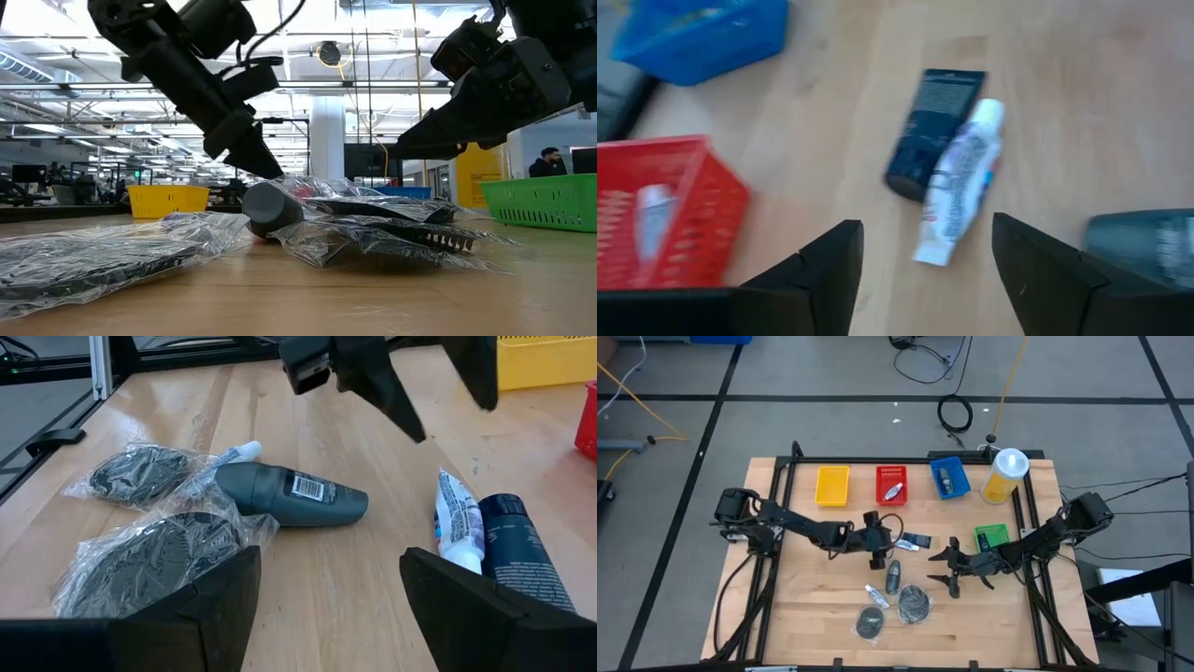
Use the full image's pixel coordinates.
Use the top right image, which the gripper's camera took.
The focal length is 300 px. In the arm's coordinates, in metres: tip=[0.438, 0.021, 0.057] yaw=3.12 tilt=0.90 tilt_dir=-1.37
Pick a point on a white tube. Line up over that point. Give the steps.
White tube: at (958, 183)
Where the gripper would land: (942, 253)
Offset right in the image ~ 0.011 m
Offset up in the image ~ 0.035 m
Image right, in the arm's axes = (cos(yaw), sin(yaw)) = (cos(3.12), sin(3.12)) = (-1.000, 0.022)
Image up, in the arm's axes = (-sin(yaw), cos(yaw)) = (-0.022, -1.000)
Move = offset right * image right + offset up * image up = 0.011 * (-1.000, 0.022) + 0.035 * (-0.022, -1.000) = (-0.012, -0.035) m
New position = tip + move = (0.438, 0.021) + (-0.012, -0.035) = (0.426, -0.014) m
Distance to move = sqrt((-0.012)**2 + (-0.035)**2) = 0.037 m
Lined up already (within 0.02 m)? 0.037 >= 0.02, so no
